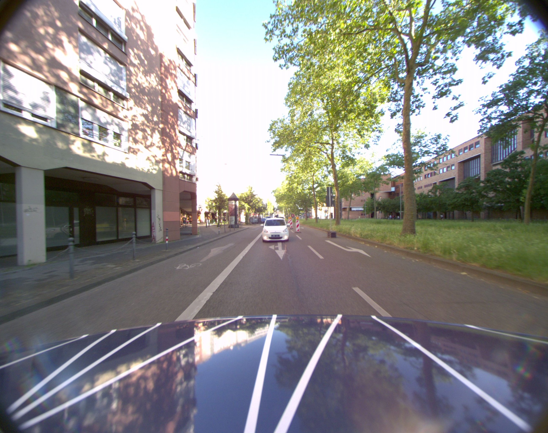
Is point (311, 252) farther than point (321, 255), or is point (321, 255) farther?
point (311, 252)

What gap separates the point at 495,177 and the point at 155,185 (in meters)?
38.2

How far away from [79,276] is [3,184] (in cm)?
583

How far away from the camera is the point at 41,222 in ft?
21.0

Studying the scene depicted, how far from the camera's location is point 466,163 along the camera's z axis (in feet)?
173

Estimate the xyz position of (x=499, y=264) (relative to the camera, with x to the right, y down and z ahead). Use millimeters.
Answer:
(5678, 1160, 4872)

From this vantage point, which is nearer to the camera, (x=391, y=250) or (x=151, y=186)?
(x=391, y=250)

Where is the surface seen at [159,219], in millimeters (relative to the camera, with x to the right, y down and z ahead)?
(-6729, 52, 11238)

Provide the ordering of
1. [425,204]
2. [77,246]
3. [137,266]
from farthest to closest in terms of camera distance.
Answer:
[425,204], [77,246], [137,266]

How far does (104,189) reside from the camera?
10.8 meters

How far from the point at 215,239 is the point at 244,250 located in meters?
5.76

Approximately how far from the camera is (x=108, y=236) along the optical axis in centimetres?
1104

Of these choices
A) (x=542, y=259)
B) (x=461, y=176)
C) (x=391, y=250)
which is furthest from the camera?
(x=461, y=176)

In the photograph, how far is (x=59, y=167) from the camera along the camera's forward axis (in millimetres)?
6857

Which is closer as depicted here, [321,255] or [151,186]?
[321,255]

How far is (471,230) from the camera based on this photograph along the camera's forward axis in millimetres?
15625

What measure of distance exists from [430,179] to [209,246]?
266 feet

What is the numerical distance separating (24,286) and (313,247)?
402 inches

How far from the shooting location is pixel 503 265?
4694mm

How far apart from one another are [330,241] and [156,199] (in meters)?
11.2

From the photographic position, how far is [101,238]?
10.7m

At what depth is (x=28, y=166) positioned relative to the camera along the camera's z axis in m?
6.11

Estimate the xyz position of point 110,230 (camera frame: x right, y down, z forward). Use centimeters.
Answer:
(-960, 68, 1120)
